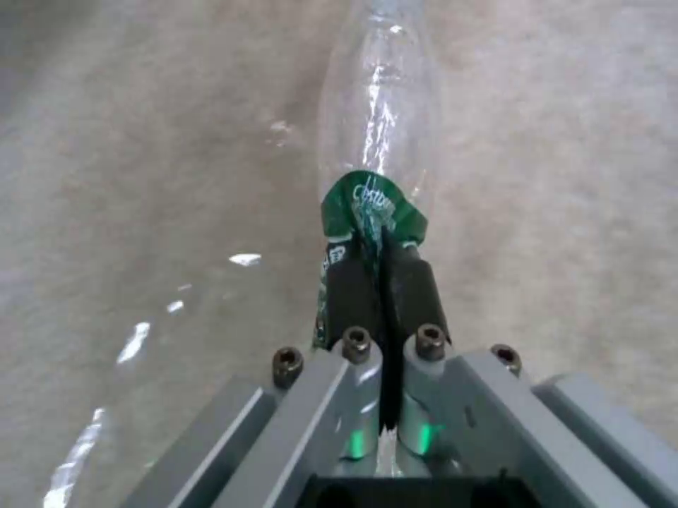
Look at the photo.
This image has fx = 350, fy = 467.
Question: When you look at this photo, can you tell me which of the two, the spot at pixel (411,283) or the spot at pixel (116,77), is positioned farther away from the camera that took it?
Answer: spot at pixel (116,77)

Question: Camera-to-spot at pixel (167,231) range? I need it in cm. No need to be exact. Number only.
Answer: 21

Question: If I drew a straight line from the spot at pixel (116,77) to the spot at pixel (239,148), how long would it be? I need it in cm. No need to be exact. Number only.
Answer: 9

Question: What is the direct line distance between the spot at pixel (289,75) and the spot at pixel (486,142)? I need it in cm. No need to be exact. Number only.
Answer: 14

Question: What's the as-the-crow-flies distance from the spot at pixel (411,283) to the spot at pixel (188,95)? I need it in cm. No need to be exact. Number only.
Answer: 20

